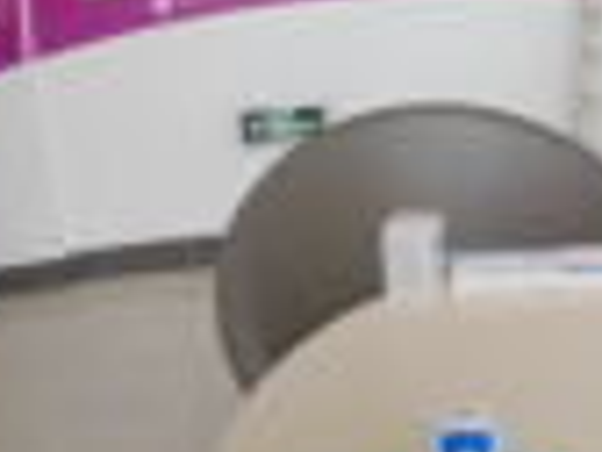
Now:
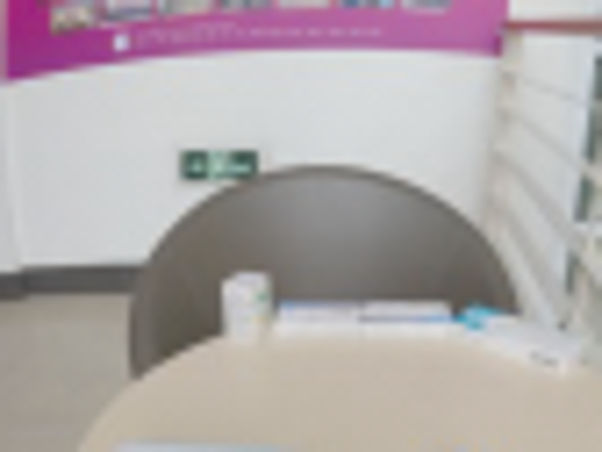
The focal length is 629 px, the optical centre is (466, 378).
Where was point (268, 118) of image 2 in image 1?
[333, 69]
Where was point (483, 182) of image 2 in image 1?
[574, 125]
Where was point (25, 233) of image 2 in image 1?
[71, 215]
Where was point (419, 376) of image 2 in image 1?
out of view
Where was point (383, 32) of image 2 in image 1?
out of view
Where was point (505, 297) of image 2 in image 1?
out of view
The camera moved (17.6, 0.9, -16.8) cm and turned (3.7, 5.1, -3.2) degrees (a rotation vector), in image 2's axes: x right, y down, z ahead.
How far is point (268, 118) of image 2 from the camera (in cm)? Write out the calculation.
Match in image 1: (333, 69)
Lens distortion: too large to triangulate
Depth by eye ≈ 229.7 cm
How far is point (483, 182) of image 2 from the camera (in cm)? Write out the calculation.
Match in image 1: (574, 125)
Lens distortion: too large to triangulate
Depth by eye ≈ 253.9 cm
